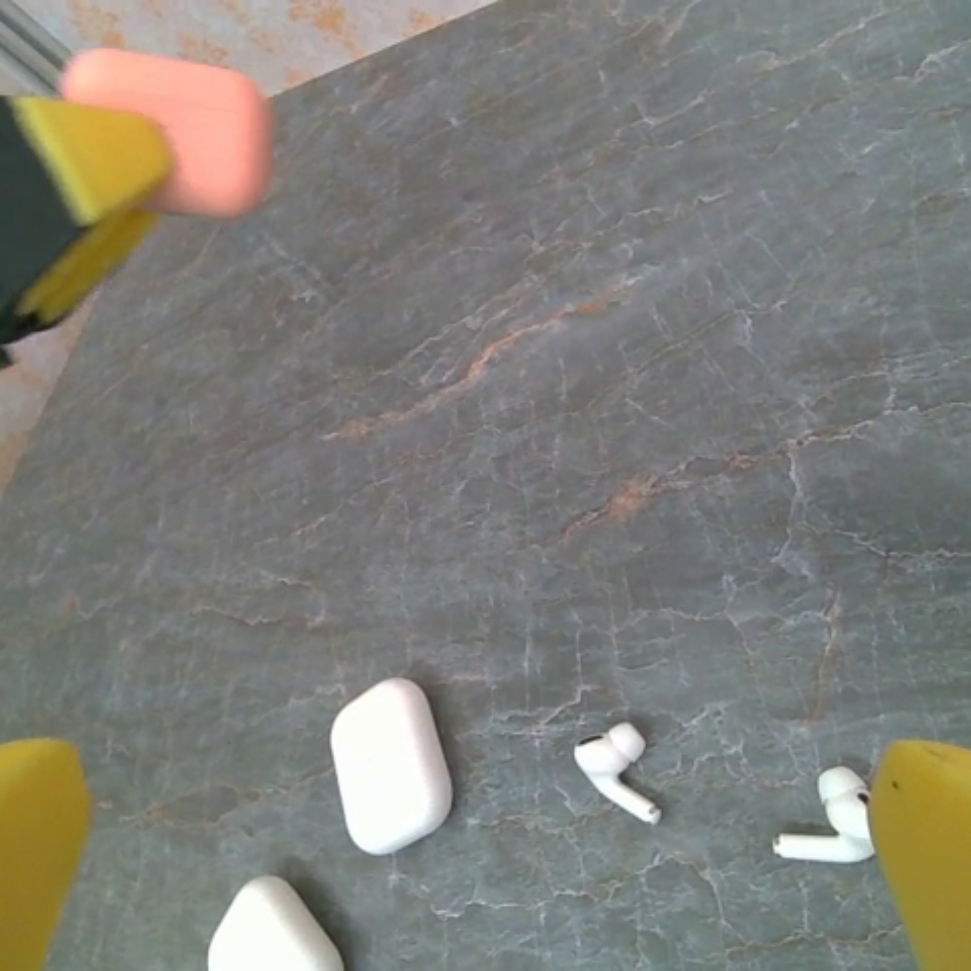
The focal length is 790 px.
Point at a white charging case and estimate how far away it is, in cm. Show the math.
Pixel: (389, 757)
Edges: (368, 691), (409, 844)
Apparent size = sqrt((409 - 368)^2 + (844 - 691)^2) = 158 px
True size: about 5.7 cm
Distance = focal length * true size / apparent size = 790 * 5.7 / 158 = 28.5 cm
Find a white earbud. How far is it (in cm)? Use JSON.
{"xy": [603, 757], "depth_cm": 25.3}
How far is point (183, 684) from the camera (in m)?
0.40
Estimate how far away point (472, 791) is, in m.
0.29
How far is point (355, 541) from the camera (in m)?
0.38
